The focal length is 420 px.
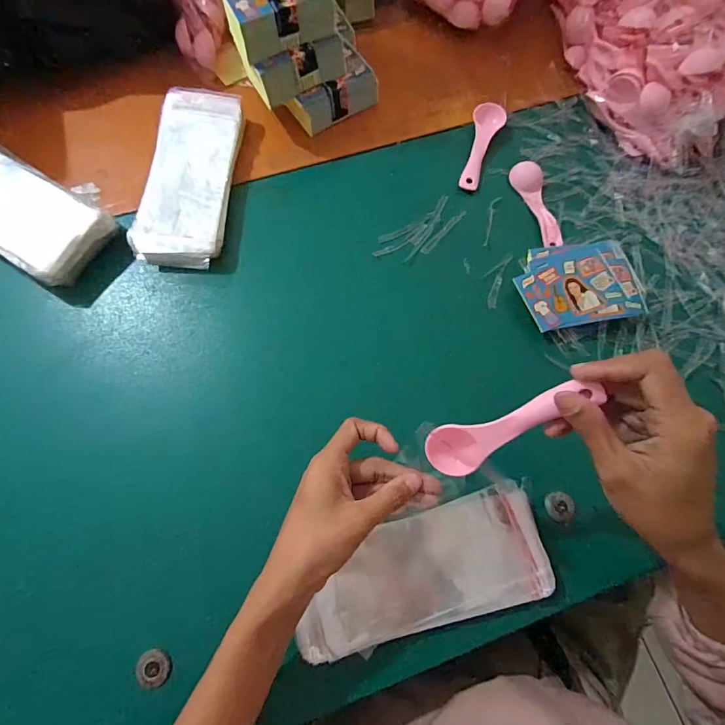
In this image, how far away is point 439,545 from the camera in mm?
347

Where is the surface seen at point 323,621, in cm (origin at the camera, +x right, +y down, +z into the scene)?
(-2.9, 19.1, 31.1)

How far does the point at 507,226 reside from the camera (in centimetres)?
44.5

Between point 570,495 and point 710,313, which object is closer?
point 570,495

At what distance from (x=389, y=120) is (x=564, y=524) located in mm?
454

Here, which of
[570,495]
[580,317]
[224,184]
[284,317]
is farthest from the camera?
[284,317]

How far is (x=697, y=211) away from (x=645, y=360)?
35.4cm

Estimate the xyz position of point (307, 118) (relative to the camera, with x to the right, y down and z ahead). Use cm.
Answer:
(-6.0, -26.8, 46.2)

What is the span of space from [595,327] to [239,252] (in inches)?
14.48

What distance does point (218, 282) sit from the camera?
17.83 inches

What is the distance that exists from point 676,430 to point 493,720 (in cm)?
23.5

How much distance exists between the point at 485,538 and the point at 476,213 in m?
0.32

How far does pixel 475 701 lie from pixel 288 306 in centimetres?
39.5

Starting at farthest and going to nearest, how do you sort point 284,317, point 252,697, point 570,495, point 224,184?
point 284,317 → point 224,184 → point 570,495 → point 252,697

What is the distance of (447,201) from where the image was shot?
45.3cm

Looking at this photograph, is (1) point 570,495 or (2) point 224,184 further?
(2) point 224,184

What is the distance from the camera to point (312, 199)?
0.45 metres

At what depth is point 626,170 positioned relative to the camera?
0.47m

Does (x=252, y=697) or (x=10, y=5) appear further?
(x=10, y=5)

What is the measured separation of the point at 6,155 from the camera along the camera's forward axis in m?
0.41

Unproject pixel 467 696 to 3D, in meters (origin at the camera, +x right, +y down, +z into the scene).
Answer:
(0.078, 0.249, 0.315)

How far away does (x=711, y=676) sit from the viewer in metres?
0.27

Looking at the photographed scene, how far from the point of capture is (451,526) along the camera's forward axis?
13.78 inches
